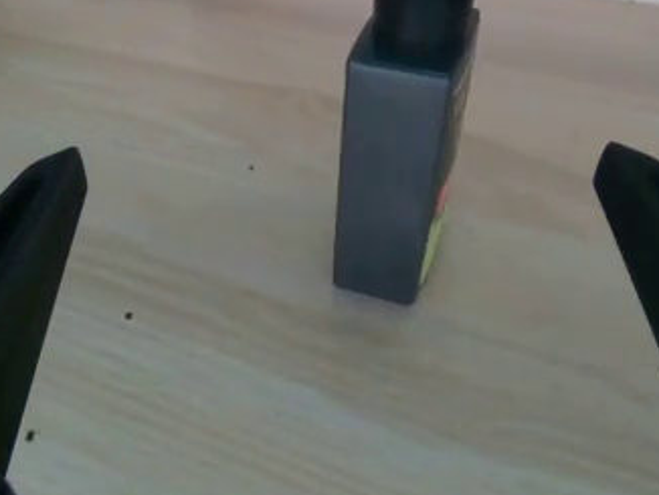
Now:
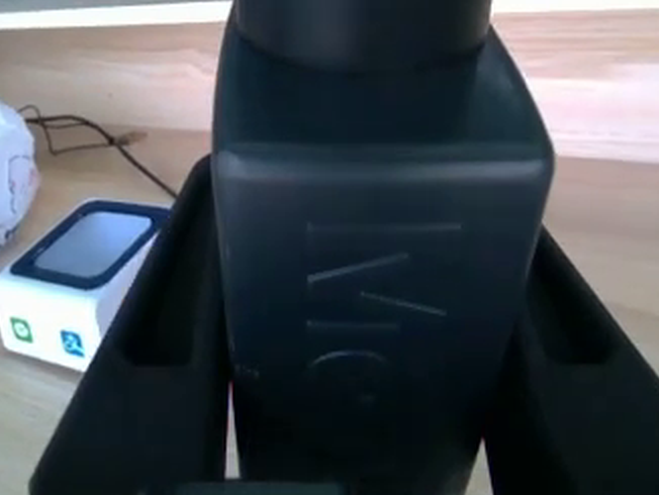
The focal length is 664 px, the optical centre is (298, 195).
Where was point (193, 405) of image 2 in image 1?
on the gripper
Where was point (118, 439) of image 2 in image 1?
on the gripper
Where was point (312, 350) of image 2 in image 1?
moved
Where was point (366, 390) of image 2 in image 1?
moved
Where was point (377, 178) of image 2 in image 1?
moved
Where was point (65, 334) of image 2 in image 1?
out of view
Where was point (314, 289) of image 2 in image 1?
moved
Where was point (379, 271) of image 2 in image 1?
moved
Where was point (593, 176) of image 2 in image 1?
out of view
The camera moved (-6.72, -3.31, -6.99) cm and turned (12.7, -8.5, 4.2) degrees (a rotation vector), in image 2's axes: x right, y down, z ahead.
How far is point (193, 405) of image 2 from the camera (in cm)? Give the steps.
In image 1: it moves with the camera, so can't triangulate
Depth by eye: about 7.5 cm
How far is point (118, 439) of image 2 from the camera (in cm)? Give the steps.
In image 1: it moves with the camera, so can't triangulate
Depth by eye: about 7.0 cm
